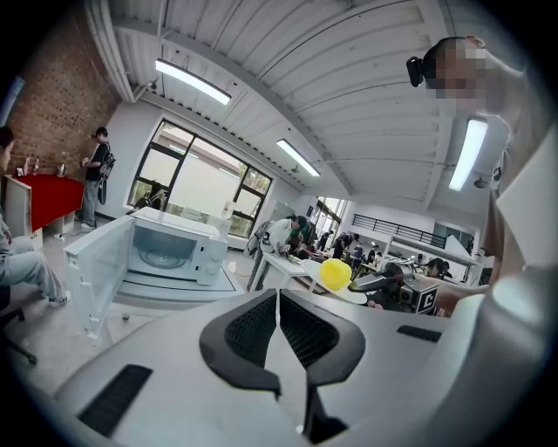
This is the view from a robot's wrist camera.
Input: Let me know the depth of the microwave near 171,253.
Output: 2.1 feet, roughly.
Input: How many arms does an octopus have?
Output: Eight arms
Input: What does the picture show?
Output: A fisheye view past a gripper's black fingers into a busy, bright room with a white microwave, tables, a yellow balloon-like object and several people.
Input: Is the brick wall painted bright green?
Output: No, it's reddish-brown.
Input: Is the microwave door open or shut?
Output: Open
